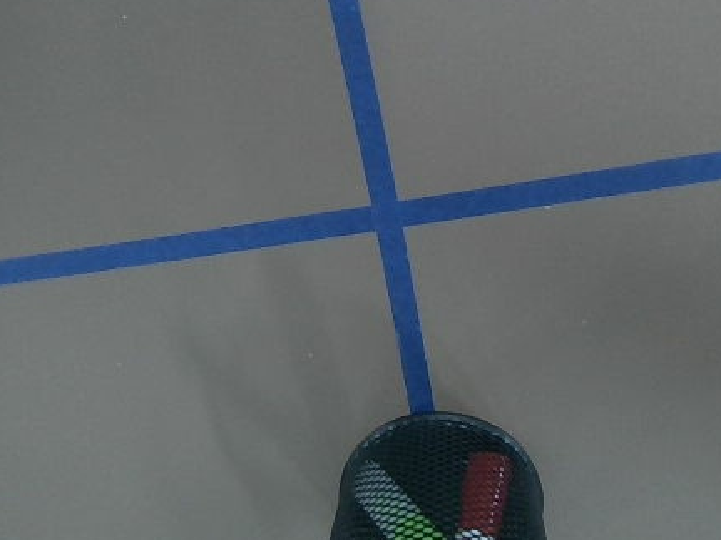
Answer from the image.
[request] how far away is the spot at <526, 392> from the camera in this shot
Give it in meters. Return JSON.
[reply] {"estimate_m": 0.299}
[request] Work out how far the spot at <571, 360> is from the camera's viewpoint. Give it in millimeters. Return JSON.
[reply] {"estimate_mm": 292}
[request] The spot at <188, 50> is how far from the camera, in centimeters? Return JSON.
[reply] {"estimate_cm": 27.2}
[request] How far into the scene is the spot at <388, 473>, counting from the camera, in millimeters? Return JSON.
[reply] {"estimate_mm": 282}
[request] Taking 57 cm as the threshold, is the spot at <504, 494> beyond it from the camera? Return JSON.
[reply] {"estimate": false}
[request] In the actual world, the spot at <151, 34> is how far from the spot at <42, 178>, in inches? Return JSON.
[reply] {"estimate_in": 2.8}
